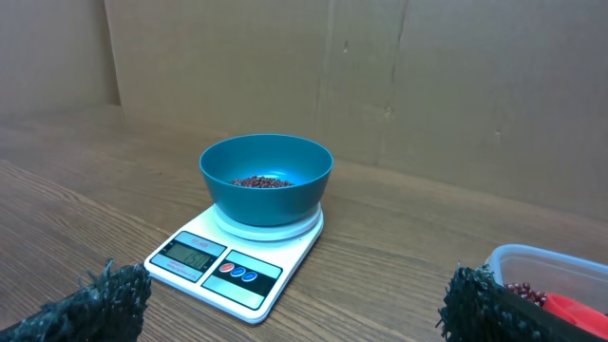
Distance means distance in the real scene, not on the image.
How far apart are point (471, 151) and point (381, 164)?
0.17 metres

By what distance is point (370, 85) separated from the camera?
0.59 m

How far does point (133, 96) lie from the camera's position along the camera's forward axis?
90.7 cm

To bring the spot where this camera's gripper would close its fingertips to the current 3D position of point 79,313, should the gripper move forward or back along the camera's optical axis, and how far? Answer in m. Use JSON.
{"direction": "back", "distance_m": 0.030}

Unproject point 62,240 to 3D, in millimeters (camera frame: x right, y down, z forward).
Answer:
(-298, 89, 381)

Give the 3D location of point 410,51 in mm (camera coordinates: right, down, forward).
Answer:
(194, -208, 543)

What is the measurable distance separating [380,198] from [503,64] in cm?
29.1

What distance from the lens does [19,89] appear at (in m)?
0.78

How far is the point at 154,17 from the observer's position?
772 millimetres

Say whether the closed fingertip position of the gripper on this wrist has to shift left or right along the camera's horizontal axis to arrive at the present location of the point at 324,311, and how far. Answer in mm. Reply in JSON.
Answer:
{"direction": "right", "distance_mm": 23}

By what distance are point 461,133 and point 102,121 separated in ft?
2.85

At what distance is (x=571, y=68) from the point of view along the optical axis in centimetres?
45.4

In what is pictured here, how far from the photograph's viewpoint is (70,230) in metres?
0.40

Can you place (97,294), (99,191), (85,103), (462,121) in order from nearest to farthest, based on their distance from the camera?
(97,294) → (99,191) → (462,121) → (85,103)

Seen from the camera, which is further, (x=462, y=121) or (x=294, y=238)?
(x=462, y=121)

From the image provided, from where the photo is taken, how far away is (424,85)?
1.810 feet

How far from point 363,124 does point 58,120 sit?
0.79 m

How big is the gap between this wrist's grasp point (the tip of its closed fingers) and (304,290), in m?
0.26

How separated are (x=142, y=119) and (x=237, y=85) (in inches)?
12.43

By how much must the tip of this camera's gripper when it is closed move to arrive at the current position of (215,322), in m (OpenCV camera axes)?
(-0.081, 0.110, 0.195)

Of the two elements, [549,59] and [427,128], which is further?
[427,128]

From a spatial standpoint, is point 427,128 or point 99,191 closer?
point 99,191

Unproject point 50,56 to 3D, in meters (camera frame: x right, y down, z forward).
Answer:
(-0.670, -0.302, 0.815)

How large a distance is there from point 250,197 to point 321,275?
12.3 cm

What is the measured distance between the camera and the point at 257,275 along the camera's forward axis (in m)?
0.32

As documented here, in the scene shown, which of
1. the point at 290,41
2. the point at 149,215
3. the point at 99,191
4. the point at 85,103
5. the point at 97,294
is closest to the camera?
the point at 97,294

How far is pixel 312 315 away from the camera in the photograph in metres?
0.30
